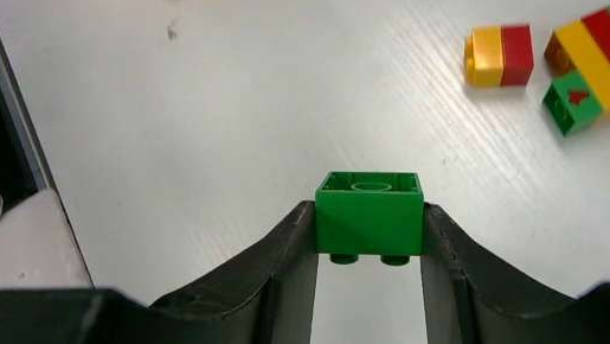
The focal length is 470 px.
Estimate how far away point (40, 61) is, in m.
0.40
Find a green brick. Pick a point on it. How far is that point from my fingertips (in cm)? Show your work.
Where the fingertips would meet: at (369, 213), depth: about 14.9 cm
Green brick: at (571, 102), depth: about 28.9 cm
Ahead = object depth - fingertip depth = 28.9 - 14.9 = 14.0 cm
Right of the fingertips: about 12.6 cm
Down from the fingertips: about -4.9 cm
Total distance = sqrt(ahead^2 + right^2 + down^2) = sqrt(14.0^2 + 12.6^2 + (-4.9)^2) = 19.5 cm
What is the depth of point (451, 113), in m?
0.33
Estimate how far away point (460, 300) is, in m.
0.08
